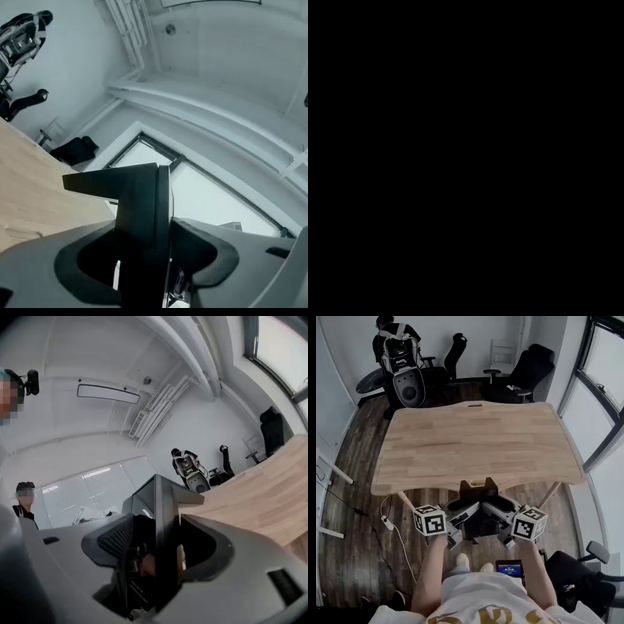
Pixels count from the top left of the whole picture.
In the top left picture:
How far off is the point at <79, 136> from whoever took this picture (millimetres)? Roughly 1946 mm.
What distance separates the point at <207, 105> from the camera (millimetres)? About 1098 mm.
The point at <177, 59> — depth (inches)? About 82.7 in from the camera.
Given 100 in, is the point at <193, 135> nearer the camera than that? Yes
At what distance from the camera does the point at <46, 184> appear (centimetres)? Its depth is about 42.6 cm.
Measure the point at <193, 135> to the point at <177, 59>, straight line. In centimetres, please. Looks like 185.5 cm.
